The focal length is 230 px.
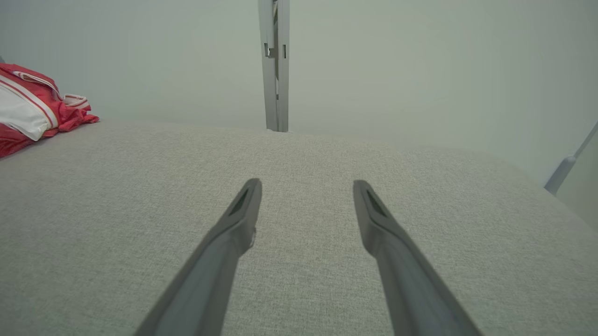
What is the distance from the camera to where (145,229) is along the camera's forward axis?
0.778 ft

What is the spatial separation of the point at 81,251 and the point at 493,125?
0.95 m

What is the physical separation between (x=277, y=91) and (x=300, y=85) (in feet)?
0.26

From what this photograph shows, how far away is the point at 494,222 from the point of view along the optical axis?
0.879 feet

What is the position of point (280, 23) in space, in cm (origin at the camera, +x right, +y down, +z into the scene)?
(-5.1, -38.7, 62.1)

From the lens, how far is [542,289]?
0.656 ft

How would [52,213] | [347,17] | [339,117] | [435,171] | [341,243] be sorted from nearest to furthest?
1. [341,243]
2. [52,213]
3. [435,171]
4. [347,17]
5. [339,117]

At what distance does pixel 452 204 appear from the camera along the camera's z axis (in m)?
0.29

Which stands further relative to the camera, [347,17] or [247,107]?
[247,107]

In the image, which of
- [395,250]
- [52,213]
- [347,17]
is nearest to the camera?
[395,250]

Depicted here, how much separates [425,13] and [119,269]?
765mm

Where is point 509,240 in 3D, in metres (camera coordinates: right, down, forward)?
(0.230, 0.081, 0.246)

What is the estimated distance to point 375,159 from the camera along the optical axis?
0.38m

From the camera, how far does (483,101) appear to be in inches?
25.70

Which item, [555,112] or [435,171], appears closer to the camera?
[435,171]

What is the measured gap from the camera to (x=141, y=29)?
0.67m

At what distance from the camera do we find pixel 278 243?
229mm

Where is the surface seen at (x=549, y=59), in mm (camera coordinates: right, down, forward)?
(656, -283, 573)

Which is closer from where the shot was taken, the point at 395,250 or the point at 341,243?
the point at 395,250

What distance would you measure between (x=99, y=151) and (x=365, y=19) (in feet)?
2.13

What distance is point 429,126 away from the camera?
2.336 feet

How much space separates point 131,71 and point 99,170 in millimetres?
584

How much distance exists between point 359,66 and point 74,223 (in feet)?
2.22
